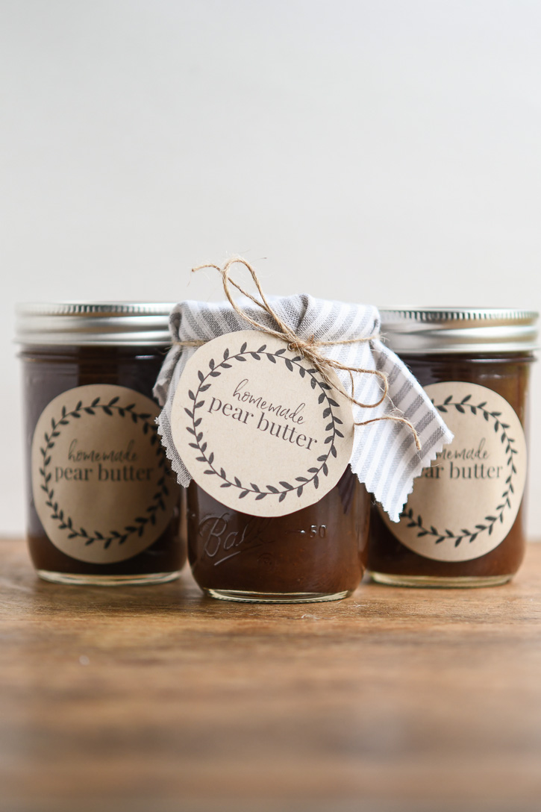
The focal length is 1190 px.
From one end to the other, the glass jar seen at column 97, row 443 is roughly 128 mm.
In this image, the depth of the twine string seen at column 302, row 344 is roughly 482 mm.
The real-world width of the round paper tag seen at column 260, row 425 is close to 78 mm.
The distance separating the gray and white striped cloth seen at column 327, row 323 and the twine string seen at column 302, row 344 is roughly 14 mm.
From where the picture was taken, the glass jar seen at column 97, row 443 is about 538 mm away.
